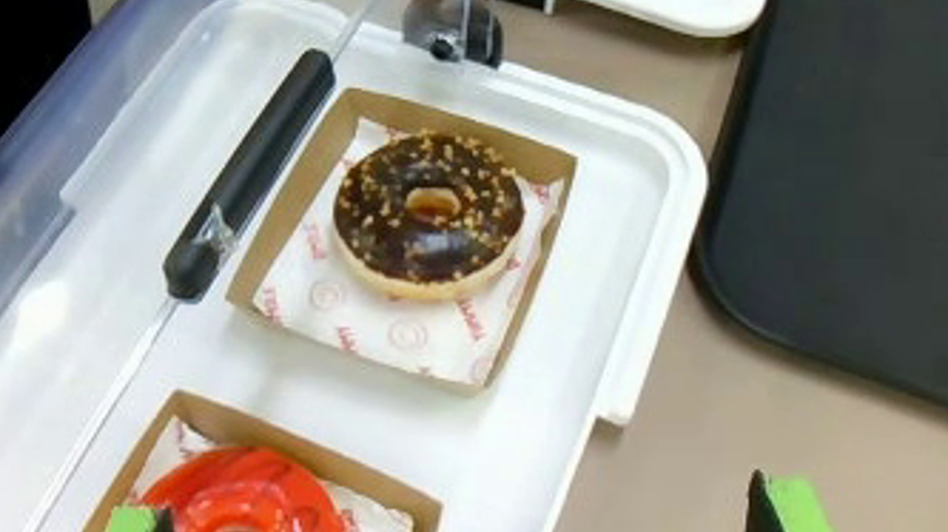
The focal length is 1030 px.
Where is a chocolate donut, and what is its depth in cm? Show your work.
Location: (431, 206)
Edges: (334, 217), (522, 217)
Size in pixels = 522 - 334 = 188 px
True size ~ 9.2 cm
Distance = focal length * true size / size in pixels = 1030 * 9.2 / 188 = 50.4 cm
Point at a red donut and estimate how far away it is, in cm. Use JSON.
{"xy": [234, 490], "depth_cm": 41.1}
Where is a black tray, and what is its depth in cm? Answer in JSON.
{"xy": [912, 226], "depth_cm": 53.3}
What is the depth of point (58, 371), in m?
0.483
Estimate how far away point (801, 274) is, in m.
0.514
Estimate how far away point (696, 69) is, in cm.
59.8
